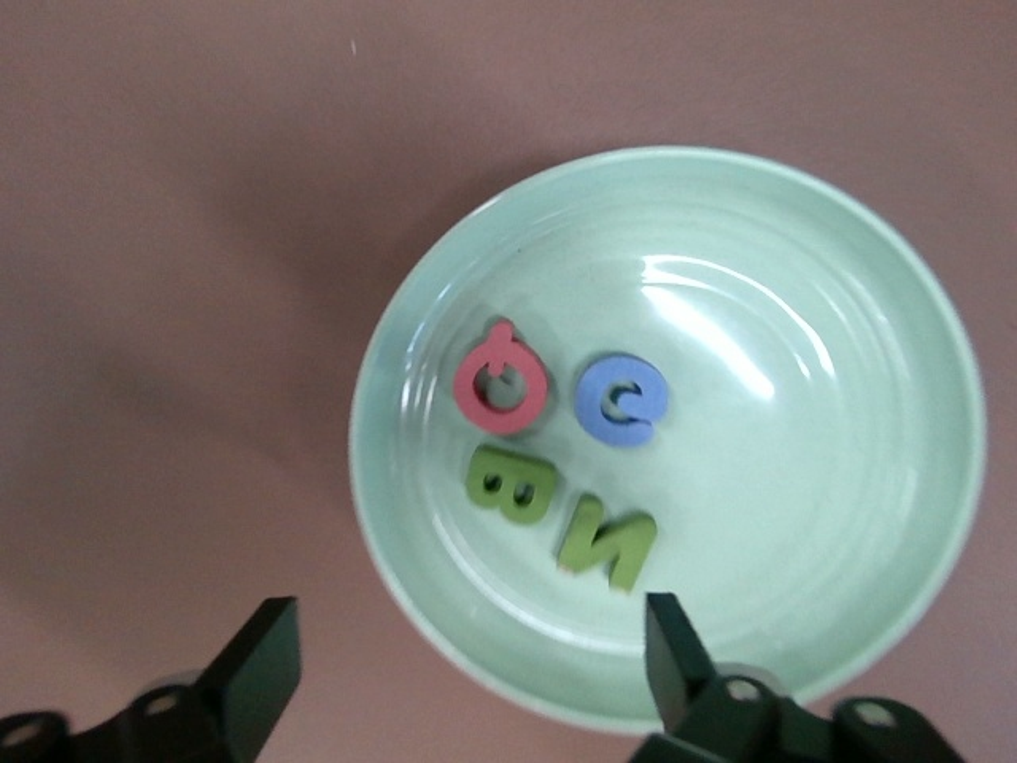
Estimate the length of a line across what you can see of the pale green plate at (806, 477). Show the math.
Real size: about 19.6 cm
Edges: (355, 491), (977, 377)
Size in the image = sqrt((977 - 355)^2 + (491 - 377)^2) = 632 px
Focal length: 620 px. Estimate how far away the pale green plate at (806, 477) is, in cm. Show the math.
Distance from the camera = focal length * real size / size in the image = 620 * 19.6 / 632 = 19.2 cm
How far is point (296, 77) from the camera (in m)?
0.196
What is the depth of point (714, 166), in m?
0.174
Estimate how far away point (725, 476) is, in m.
0.209
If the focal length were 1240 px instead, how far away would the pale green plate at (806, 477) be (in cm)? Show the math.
Distance from the camera = focal length * real size / size in the image = 1240 * 19.6 / 632 = 38.5 cm
